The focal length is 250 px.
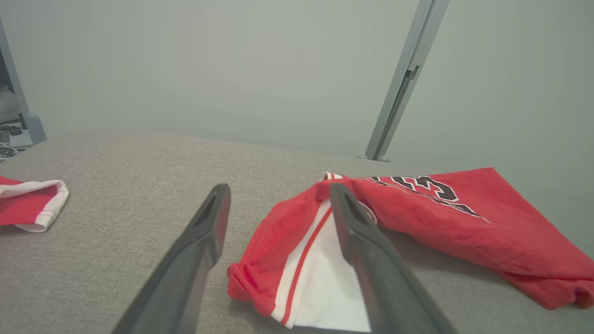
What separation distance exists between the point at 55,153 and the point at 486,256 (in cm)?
48.0

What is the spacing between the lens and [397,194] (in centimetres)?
19.5

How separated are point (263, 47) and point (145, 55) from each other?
0.929 feet

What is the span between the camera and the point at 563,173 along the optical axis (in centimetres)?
85.9

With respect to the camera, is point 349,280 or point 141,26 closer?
point 349,280

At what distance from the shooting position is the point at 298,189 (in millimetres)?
304

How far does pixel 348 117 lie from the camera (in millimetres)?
696

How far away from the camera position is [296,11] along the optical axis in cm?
56.8

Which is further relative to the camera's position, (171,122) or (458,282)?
(171,122)

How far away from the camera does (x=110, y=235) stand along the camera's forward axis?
0.660ft

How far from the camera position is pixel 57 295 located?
153 millimetres

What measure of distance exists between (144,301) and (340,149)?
2.305 feet

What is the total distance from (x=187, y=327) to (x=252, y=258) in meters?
0.099

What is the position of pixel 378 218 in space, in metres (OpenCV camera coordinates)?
(0.065, 0.041, 0.202)

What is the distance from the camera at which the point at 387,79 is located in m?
0.659

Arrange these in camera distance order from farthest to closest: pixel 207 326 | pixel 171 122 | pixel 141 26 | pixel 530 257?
pixel 171 122, pixel 141 26, pixel 530 257, pixel 207 326

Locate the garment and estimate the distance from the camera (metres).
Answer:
[418, 218], 0.197 metres

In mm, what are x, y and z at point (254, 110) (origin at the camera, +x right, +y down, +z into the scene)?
(-112, -148, 665)
